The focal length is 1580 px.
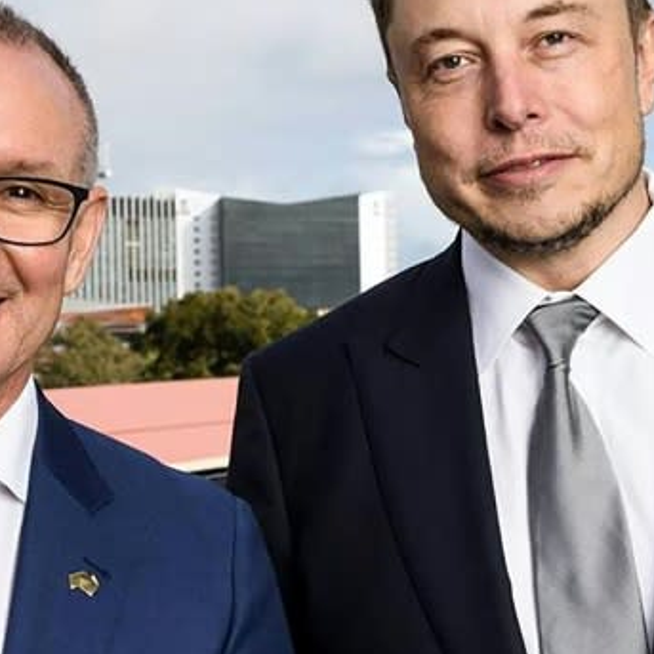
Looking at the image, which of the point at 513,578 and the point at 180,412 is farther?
the point at 180,412

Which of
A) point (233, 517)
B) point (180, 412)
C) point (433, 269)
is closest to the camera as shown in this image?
point (233, 517)

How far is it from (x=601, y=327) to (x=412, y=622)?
2.07ft

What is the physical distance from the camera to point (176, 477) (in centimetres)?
271

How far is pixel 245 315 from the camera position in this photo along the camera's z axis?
5528 cm

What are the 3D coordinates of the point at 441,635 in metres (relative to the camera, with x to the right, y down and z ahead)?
(0.20, 0.53, 2.78)

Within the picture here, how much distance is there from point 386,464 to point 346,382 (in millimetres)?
223

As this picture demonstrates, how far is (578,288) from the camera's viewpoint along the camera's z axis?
9.46 feet

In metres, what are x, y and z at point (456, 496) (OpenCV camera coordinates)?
(0.23, 0.30, 2.84)

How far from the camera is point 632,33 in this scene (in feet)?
9.67

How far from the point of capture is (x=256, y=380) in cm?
321

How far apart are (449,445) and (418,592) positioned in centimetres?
27

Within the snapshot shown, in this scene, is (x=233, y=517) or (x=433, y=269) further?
(x=433, y=269)

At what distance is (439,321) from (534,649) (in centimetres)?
64

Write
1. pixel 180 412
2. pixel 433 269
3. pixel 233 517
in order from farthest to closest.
pixel 180 412 → pixel 433 269 → pixel 233 517

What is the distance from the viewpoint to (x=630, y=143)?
2.86 metres

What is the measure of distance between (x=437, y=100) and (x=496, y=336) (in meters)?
0.45

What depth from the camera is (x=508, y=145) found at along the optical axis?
2.76 meters

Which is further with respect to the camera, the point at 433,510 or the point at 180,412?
the point at 180,412

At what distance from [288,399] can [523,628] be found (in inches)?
26.6

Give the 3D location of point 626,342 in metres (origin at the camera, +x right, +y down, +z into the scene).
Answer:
(0.55, 0.03, 2.90)

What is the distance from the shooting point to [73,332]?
57.8 meters

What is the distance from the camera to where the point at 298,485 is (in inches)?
120
